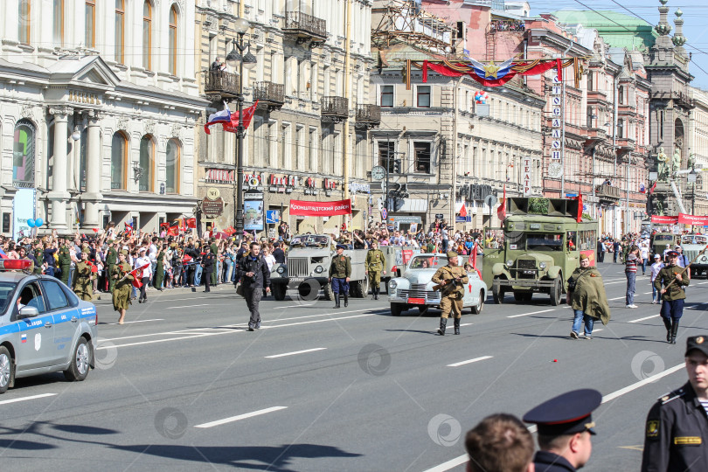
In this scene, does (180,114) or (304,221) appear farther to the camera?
(304,221)

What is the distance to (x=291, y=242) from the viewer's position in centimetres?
3472

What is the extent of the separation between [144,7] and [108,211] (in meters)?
9.05

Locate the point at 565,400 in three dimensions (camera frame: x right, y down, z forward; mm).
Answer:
(862, 670, 4531)

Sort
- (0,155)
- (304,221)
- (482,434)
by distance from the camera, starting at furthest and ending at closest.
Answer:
1. (304,221)
2. (0,155)
3. (482,434)

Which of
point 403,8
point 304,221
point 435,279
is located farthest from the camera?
point 403,8

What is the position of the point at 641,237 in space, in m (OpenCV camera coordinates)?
(18.34, 0.08, 71.12)

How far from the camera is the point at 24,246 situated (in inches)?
1169

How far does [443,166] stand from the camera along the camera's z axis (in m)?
75.9

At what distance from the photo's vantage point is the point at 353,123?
64438mm

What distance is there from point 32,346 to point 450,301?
9870 millimetres

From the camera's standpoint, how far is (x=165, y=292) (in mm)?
33969

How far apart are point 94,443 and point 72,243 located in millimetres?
23700

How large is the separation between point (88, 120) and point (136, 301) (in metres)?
12.1

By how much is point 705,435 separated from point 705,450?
0.31ft

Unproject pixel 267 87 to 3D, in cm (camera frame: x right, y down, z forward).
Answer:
(-417, -710, 5341)

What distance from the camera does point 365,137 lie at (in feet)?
218

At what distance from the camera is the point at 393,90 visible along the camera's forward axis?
76500mm

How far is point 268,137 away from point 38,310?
41520mm

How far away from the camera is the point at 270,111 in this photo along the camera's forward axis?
180 ft

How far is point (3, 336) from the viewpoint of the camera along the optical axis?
1302cm

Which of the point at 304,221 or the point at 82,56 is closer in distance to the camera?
the point at 82,56
